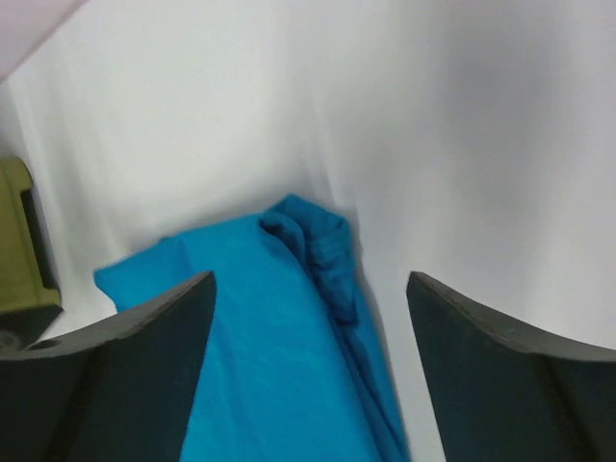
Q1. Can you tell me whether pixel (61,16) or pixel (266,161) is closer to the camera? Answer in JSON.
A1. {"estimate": "pixel (266,161)"}

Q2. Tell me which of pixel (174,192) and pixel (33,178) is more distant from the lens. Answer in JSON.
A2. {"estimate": "pixel (33,178)"}

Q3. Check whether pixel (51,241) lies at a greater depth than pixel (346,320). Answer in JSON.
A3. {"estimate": true}

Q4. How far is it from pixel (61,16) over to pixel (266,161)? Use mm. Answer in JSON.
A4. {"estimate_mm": 259}

